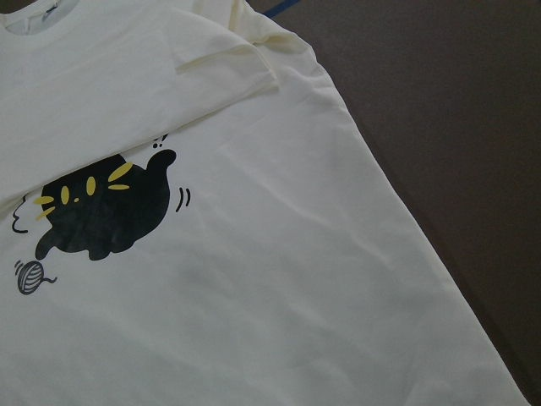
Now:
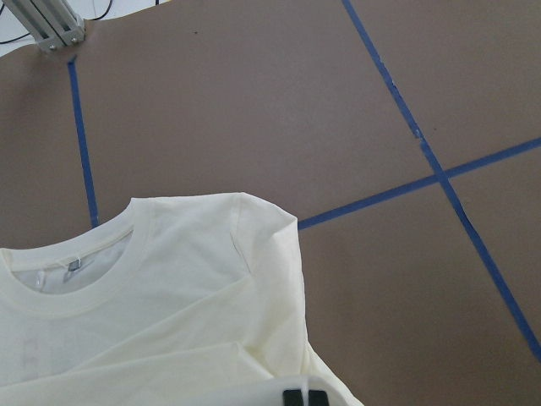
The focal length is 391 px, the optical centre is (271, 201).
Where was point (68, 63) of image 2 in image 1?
out of view
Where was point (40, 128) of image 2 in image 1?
out of view
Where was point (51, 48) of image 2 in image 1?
out of view
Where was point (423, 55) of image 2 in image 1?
out of view
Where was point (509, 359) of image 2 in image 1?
out of view
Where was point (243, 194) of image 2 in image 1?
out of view
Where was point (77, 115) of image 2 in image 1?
out of view
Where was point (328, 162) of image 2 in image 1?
out of view
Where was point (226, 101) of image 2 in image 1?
out of view
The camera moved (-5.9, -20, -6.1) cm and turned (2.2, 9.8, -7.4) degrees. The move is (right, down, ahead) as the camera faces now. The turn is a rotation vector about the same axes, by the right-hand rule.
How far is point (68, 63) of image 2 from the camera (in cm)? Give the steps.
Match in image 1: out of view, so can't triangulate
Depth ≈ 56.3 cm
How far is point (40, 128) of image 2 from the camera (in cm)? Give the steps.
Match in image 1: out of view, so can't triangulate
Depth ≈ 52.6 cm
